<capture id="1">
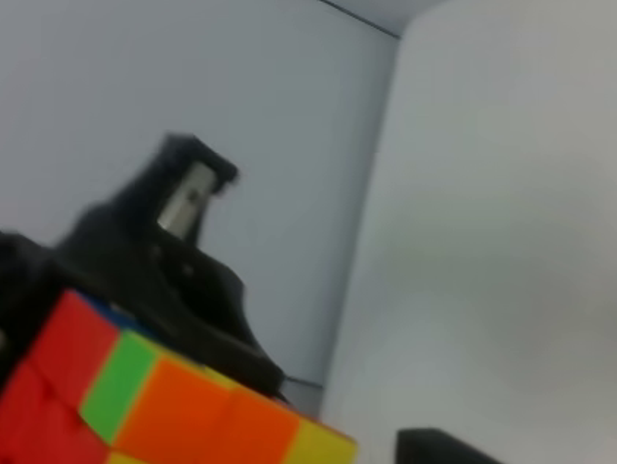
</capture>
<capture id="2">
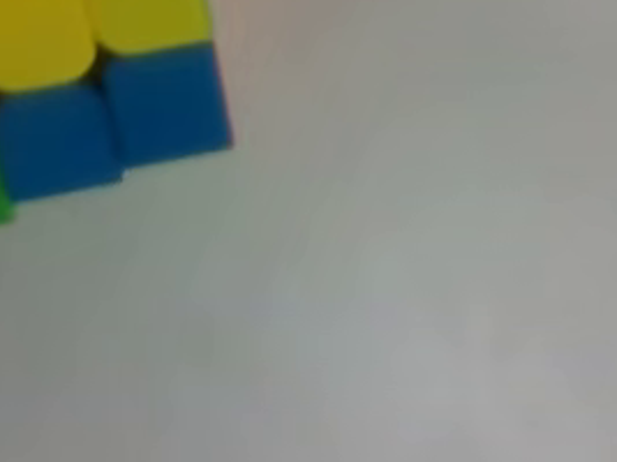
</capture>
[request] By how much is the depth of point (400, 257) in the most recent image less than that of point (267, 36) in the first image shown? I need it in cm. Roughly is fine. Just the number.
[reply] 69
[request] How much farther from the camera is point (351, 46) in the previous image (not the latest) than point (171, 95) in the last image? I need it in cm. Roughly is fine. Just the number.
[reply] 81
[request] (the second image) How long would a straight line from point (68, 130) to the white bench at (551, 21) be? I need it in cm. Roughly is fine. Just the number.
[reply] 11
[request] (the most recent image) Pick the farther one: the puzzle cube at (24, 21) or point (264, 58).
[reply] point (264, 58)
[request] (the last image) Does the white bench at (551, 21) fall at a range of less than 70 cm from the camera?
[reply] Yes
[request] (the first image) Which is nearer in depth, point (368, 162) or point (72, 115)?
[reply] point (72, 115)
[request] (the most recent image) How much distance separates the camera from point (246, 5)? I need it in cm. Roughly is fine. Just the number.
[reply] 27
